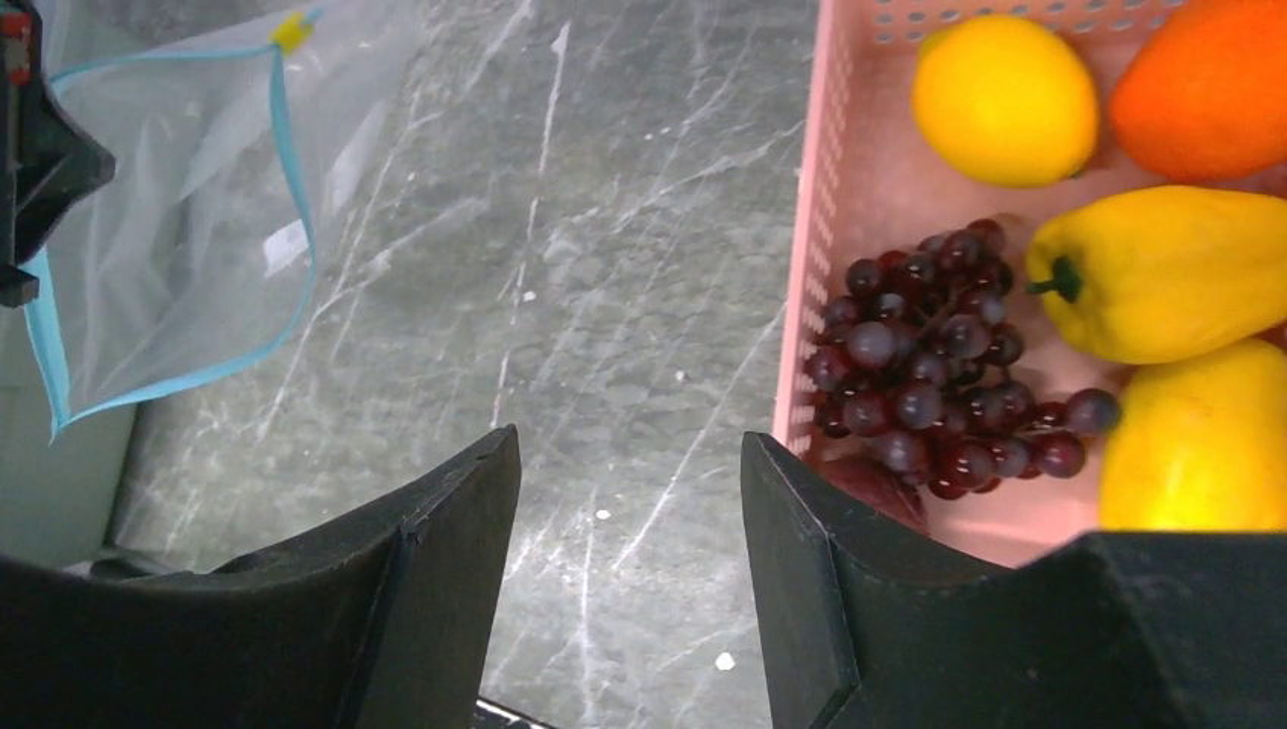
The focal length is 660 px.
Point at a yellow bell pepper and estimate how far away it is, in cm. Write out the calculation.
Pixel: (1155, 265)
Edge pixels: (1156, 187), (1156, 362)
Apparent span = 362 − 187 = 175 px
Physical span ≈ 6.8 cm
Depth = focal length × physical span / apparent span = 660 × 6.8 / 175 = 25.6 cm
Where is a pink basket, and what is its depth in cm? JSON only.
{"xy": [887, 196], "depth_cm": 34.5}
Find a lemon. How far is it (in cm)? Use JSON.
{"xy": [1003, 87], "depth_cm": 27.7}
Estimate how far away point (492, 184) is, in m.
0.429
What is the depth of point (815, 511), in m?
0.093
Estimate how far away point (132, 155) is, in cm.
46.9
